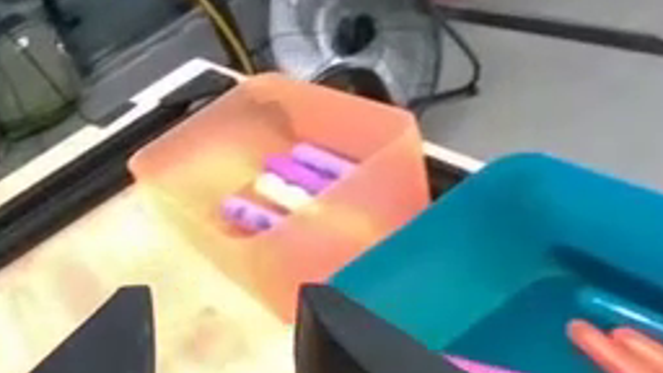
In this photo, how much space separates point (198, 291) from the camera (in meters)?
0.540

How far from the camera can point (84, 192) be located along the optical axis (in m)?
0.697

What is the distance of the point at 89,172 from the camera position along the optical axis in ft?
2.387

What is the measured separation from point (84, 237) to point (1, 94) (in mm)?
2722

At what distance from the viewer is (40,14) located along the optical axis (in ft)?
11.427

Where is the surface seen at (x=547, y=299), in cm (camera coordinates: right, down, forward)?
(9.8, 5.3, 42.6)

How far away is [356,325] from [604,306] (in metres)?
0.332

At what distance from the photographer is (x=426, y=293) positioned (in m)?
0.413

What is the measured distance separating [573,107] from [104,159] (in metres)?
1.593

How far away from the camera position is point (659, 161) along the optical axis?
6.108 feet

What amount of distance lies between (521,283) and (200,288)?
0.664ft

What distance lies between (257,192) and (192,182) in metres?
0.051

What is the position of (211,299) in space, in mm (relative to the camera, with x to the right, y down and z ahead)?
(-77, 71, 527)

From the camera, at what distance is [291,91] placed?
23.45 inches

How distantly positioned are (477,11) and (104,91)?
1453 mm

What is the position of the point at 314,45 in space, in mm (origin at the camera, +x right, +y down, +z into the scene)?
(-52, -353, 2135)

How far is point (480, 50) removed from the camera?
2550mm

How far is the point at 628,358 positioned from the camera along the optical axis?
373 millimetres
